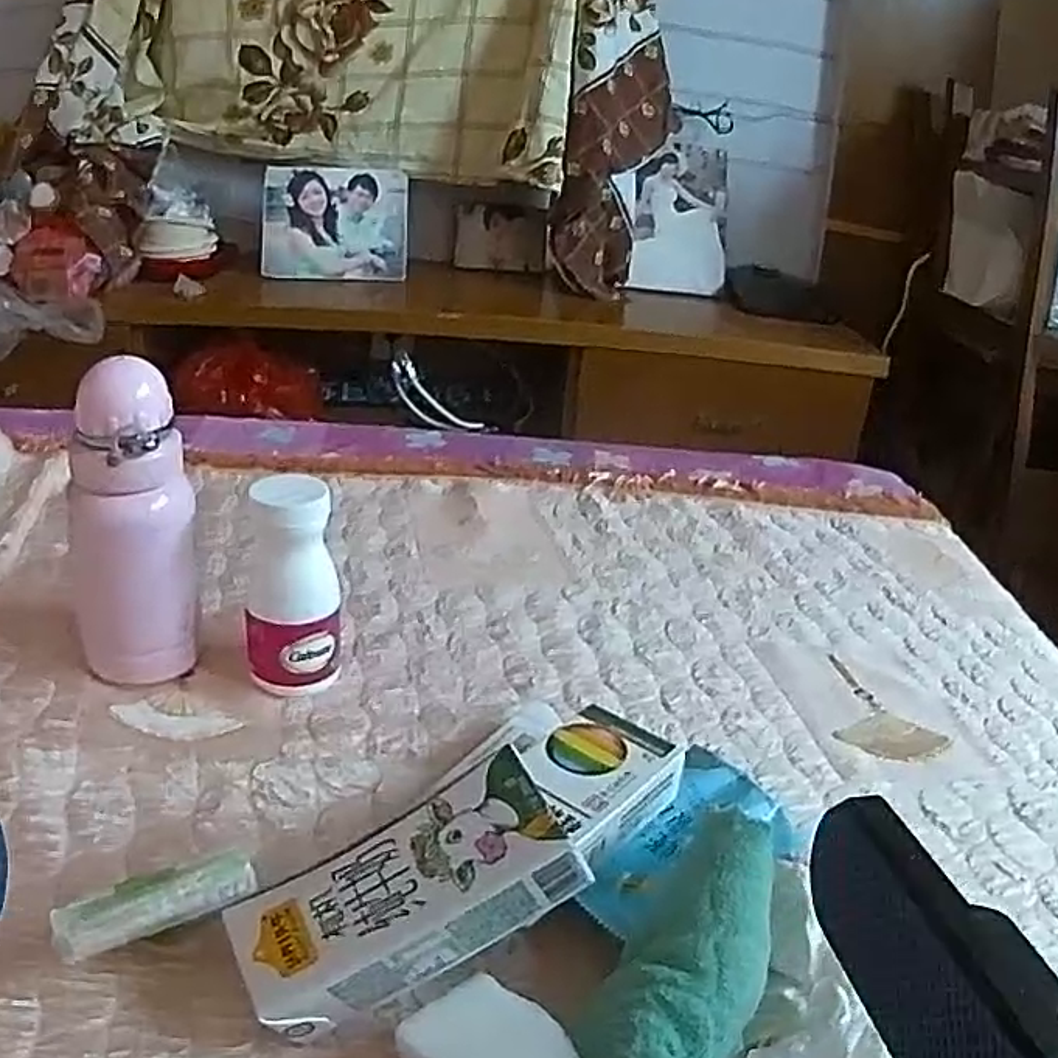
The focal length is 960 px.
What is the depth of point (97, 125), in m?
1.437
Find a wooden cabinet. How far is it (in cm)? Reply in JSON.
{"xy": [502, 323], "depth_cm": 149.9}
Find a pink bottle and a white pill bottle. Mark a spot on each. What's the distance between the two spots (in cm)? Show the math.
Pink bottle: at (132, 525), depth ≈ 45.0 cm
White pill bottle: at (292, 588), depth ≈ 46.6 cm
Offset in the image plane ≈ 8.2 cm
Depth offset = 46.6 − 45.0 = 1.6 cm
Distance = √(offset in the image plane² + depth offset²) = √(8.2² + 1.6²) = 8.4 cm
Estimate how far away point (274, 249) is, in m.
1.587
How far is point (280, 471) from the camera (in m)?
0.762
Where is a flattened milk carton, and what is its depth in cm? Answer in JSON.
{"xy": [455, 867], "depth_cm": 29.6}
